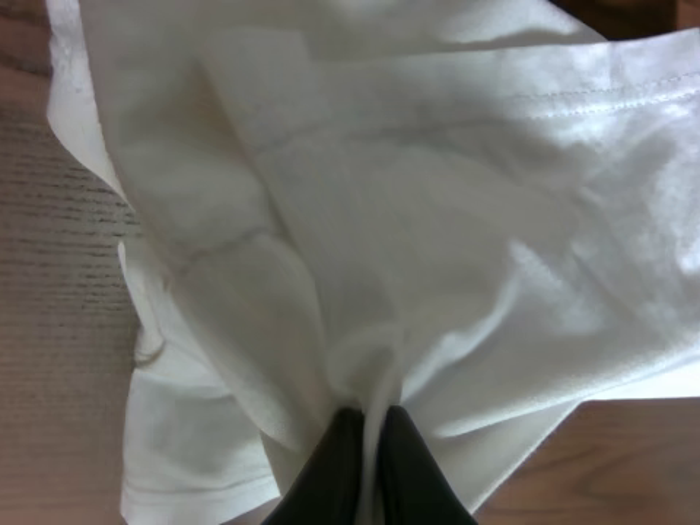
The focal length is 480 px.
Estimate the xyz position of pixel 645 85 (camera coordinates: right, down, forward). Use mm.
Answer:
(109, -65, 170)

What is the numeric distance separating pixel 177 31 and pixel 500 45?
0.099m

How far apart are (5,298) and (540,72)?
0.642 feet

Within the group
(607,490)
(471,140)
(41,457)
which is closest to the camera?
(471,140)

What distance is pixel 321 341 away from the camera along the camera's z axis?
148mm

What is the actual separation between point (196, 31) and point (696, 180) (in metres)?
0.203

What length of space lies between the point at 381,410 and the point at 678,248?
0.602 ft

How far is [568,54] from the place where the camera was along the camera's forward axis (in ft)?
0.514

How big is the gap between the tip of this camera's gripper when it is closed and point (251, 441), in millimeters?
109

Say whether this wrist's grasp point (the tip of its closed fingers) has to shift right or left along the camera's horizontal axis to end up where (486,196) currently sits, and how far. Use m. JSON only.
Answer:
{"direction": "right", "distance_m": 0.047}

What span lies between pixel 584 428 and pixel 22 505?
30.8 centimetres

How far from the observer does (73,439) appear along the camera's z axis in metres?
0.202

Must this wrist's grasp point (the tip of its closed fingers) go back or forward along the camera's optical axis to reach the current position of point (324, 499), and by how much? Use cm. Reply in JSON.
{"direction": "back", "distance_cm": 3.6}

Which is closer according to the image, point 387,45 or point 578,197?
point 387,45

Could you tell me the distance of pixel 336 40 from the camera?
14.1cm

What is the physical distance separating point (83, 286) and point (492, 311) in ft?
0.472

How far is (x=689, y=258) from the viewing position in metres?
0.207

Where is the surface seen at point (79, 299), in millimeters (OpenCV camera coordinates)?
(-94, 13, 168)

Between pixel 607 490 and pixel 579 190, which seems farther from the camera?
pixel 607 490

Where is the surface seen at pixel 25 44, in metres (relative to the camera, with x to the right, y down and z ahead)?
(-0.084, -0.057, 0.125)

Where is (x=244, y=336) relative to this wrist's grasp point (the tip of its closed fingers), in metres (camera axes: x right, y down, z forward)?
(-0.034, -0.012, 0.047)

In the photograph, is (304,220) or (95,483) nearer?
(304,220)

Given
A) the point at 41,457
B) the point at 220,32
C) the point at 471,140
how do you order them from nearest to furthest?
the point at 220,32 < the point at 471,140 < the point at 41,457

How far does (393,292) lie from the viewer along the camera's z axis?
0.521ft

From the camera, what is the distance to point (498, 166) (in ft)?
0.555

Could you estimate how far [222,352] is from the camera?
14.1 cm

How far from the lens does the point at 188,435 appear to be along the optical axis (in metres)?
0.187
